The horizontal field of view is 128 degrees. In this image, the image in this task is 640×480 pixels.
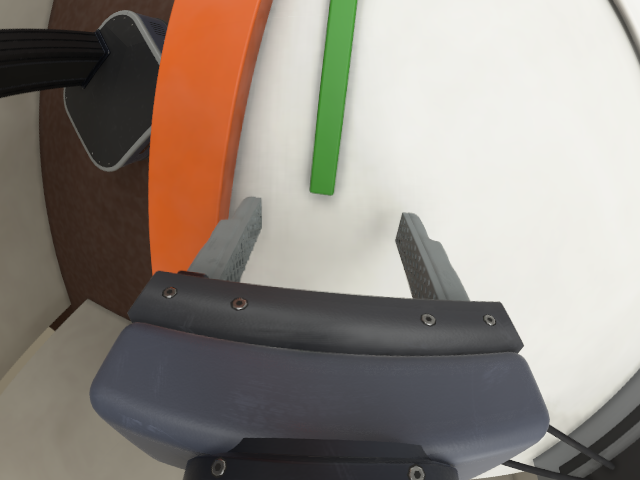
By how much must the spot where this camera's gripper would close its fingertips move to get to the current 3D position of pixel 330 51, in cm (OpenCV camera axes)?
(0.0, -9.6, -2.4)

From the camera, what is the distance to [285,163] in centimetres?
18.2

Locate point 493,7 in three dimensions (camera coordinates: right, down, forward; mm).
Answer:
(111, -149, 115)

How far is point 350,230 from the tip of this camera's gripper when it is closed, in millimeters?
38

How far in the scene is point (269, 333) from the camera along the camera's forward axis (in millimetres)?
64

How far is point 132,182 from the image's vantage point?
3.552 feet

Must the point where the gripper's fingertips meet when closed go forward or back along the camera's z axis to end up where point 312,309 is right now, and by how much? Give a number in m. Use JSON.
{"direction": "back", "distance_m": 0.091}

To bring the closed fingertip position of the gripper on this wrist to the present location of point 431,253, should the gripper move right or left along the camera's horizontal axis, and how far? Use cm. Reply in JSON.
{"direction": "right", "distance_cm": 4.4}

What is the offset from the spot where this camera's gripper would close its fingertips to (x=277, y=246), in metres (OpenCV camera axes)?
(-0.038, 0.017, 0.047)

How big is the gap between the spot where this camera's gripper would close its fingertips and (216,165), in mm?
78

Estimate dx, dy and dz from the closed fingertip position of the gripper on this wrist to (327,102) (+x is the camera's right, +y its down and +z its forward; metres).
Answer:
(-0.002, -0.069, -0.009)

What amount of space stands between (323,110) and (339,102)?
0.011m

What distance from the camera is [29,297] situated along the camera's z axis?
1158 mm

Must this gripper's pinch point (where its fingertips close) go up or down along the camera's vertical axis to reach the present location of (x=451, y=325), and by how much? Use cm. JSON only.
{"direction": "down", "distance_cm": 3.5}

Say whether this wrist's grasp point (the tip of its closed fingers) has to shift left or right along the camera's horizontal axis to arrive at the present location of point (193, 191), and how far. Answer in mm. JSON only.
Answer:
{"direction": "left", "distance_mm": 90}

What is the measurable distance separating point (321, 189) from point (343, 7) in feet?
0.379

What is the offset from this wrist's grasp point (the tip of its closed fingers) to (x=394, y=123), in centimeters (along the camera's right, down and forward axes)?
(4.0, -6.0, -0.1)

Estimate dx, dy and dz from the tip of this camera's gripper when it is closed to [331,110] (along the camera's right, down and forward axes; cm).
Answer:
(0.0, -6.4, -0.7)

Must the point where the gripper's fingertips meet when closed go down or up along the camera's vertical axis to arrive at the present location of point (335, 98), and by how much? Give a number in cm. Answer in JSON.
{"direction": "up", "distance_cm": 7.1}
